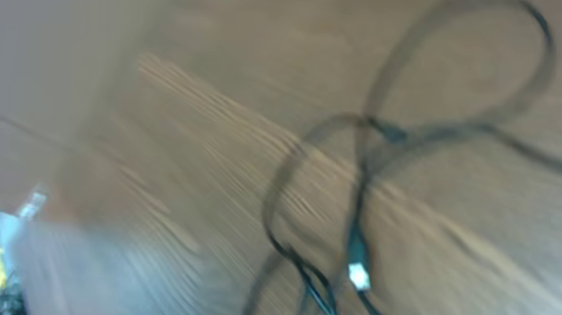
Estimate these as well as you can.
The distance from the camera to the point at (x=117, y=14) is 0.829 m.
distance from the point at (x=117, y=14) to the point at (x=396, y=193) is roughly 0.655 m
The Euclidean distance from the point at (x=557, y=274) to the point at (x=546, y=21) measures 0.213 m.
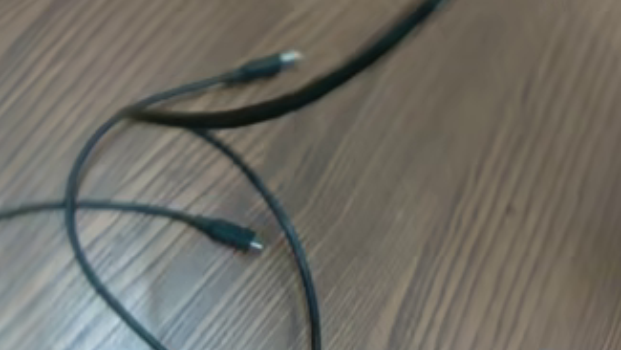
The distance from the camera to the point at (x=421, y=46) is 0.448 m.
distance from the point at (x=230, y=157) to the point at (x=421, y=46) is roughly 0.166 m
The Euclidean distance from the point at (x=2, y=308) to the point at (x=107, y=268) measures 0.055 m.
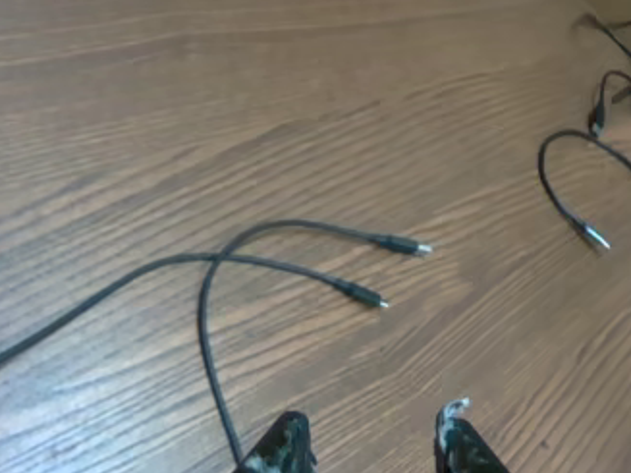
The distance from the camera to the point at (x=500, y=205) is 0.572 m.
distance from the point at (x=43, y=383) to the point at (x=91, y=27) is roughly 0.268 m
The Euclidean distance from the point at (x=500, y=205) to the point at (x=450, y=369) measures 0.185 m.
